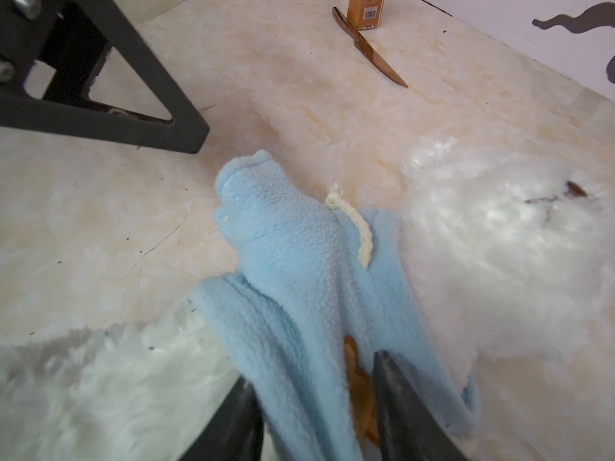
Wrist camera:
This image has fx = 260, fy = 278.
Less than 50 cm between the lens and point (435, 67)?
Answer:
yes
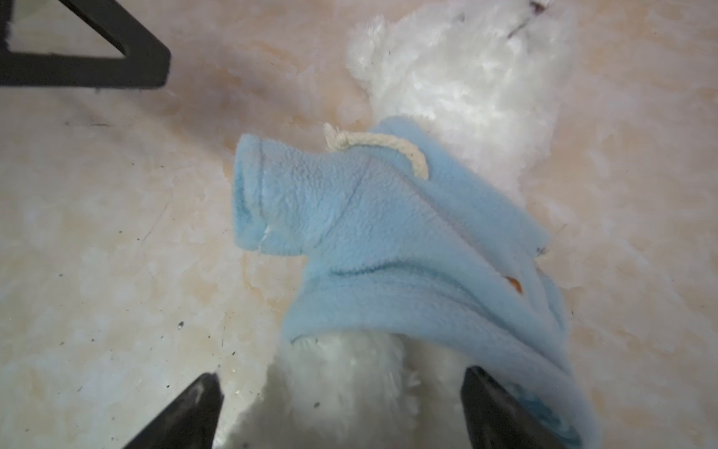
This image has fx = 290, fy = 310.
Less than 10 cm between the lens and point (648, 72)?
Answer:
no
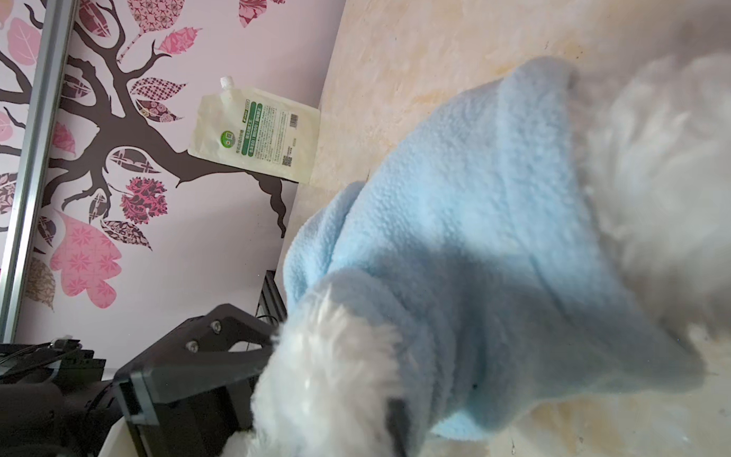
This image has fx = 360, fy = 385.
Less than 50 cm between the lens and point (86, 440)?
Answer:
yes
